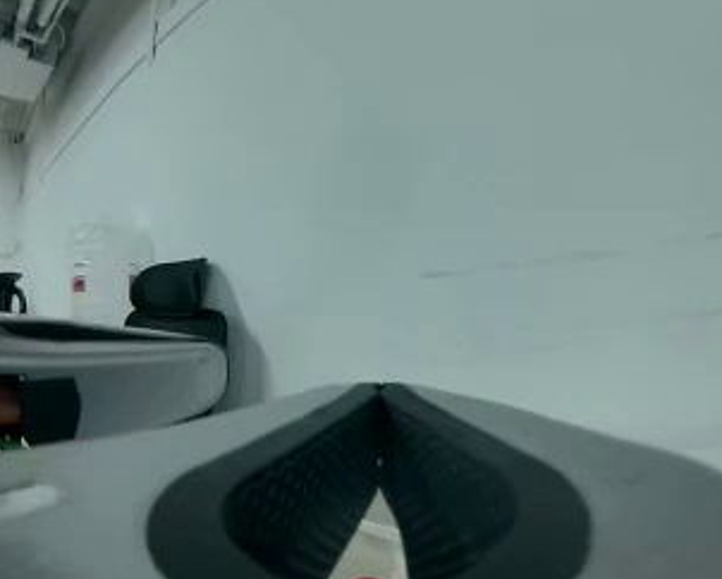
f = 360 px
**Question:** How far is pixel (x=541, y=326) from me, looking through this camera?
**Answer:** Its depth is about 0.558 metres.

**Question:** the depth at pixel (x=622, y=400)?
**Answer:** The depth is 0.495 metres.

**Question:** Tell me the distance between pixel (x=453, y=197) and pixel (x=443, y=147).
**Answer:** Around 0.098 metres.

**Question:** Give me the range from the camera to pixel (x=613, y=27).
**Answer:** Approximately 0.411 metres.

